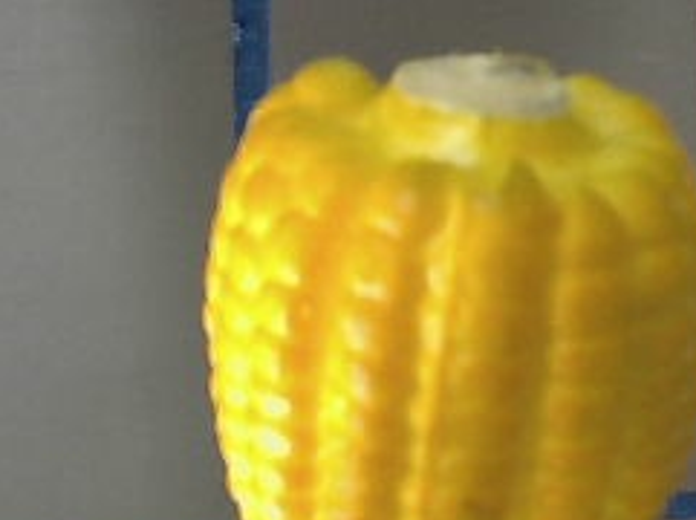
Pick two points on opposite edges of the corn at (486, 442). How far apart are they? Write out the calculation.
Physical size ≈ 4.6 cm
Edges: (220, 442), (691, 442)
Size in pixels = 691 − 220 = 471 px
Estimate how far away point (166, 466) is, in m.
0.416
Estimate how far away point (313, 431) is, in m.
0.123
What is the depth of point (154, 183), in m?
0.370
